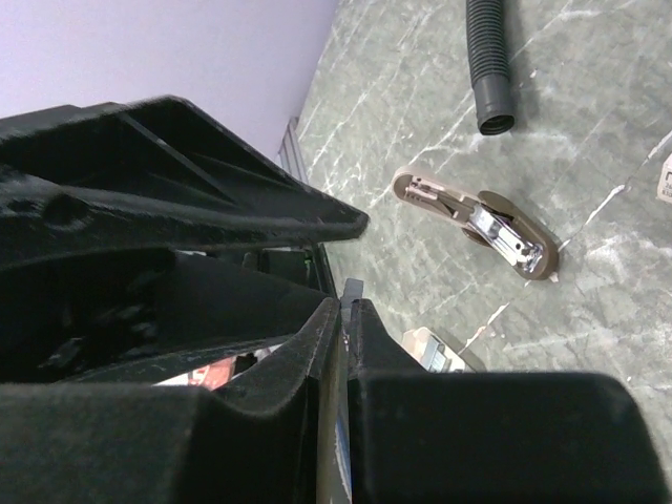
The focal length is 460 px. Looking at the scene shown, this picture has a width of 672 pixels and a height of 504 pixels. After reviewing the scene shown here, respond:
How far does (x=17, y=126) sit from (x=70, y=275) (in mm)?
48

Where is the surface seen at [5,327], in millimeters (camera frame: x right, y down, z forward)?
(-93, 21, 133)

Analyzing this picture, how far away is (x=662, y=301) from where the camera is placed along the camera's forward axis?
19.6 centimetres

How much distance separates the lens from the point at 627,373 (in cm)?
20.9

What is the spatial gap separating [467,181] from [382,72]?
20.1 cm

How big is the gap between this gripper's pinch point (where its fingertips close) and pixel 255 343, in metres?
0.03

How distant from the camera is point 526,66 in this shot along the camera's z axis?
28.4 centimetres

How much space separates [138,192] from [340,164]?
0.44 metres

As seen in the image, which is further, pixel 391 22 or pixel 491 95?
pixel 391 22

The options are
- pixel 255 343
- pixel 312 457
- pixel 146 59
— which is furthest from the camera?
pixel 146 59

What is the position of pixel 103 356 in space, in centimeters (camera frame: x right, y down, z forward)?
(-6.9, 3.1, 14.0)

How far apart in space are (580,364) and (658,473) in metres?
0.24

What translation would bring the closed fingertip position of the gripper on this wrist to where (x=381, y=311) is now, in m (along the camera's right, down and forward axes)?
(0.040, 0.039, 0.286)

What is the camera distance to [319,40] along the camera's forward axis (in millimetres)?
665

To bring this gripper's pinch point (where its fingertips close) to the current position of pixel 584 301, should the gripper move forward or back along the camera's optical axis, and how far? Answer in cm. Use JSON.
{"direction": "forward", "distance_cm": 8.4}

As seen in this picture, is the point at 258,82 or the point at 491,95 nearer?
the point at 491,95

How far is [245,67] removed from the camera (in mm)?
678

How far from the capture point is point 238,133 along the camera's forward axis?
2.509ft

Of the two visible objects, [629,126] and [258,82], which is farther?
[258,82]

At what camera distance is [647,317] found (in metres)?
0.20

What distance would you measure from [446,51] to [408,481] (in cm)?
39.4

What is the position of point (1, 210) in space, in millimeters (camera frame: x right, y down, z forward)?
(-70, -9, 100)

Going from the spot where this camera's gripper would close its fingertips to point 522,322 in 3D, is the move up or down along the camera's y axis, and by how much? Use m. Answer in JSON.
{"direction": "down", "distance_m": 0.026}

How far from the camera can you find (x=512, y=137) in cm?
29.2

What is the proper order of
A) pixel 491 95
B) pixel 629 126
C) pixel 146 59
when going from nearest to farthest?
pixel 629 126 → pixel 491 95 → pixel 146 59

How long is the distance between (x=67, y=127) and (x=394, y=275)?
1.062 feet

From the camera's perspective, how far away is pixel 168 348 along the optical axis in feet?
0.47
